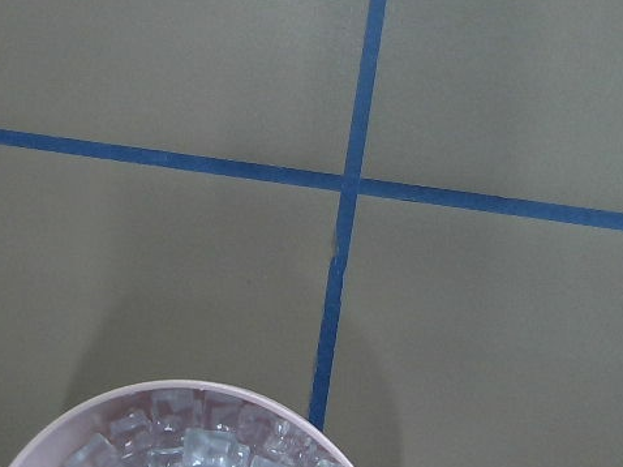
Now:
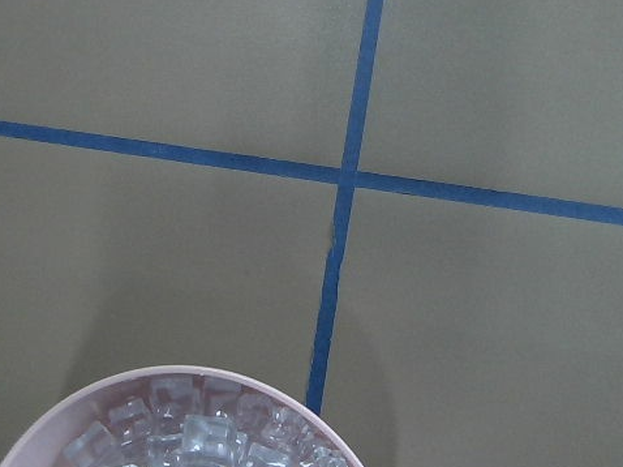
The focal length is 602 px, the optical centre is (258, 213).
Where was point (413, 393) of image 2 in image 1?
[418, 403]
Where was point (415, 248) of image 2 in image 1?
[419, 256]
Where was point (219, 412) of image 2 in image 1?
[220, 426]
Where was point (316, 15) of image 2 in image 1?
[317, 19]
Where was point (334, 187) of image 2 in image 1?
[336, 194]
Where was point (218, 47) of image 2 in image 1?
[218, 53]
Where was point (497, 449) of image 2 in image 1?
[503, 460]
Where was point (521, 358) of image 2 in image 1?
[528, 367]
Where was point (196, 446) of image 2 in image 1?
[197, 461]
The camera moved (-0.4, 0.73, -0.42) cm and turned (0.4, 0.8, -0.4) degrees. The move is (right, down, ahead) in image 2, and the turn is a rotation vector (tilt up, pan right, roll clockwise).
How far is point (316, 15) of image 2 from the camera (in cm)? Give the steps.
Same point in image 1: (317, 19)
Lens distortion: small
Without the rotation = (317, 19) rotated by (-0.4, -0.8, 0.4) degrees = (310, 24)
Disparity in y = 24 - 15 = 9 px, too small to triangulate
Depth: about 38.5 cm
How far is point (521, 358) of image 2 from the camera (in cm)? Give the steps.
Same point in image 1: (528, 367)
Lens distortion: small
Without the rotation = (528, 367) rotated by (-0.4, -0.8, 0.4) degrees = (517, 372)
Disparity in y = 372 - 358 = 14 px
Pixels from centre = 372 - 213 = 159 px
Depth = (focal length * move down - pixels from centre * move ahead) / disparity = (602 * 0.73 - 159 * (-0.42)) / 14 = (439.46 - (-66.78)) / 14 = 506.24 / 14 = 36.2 cm
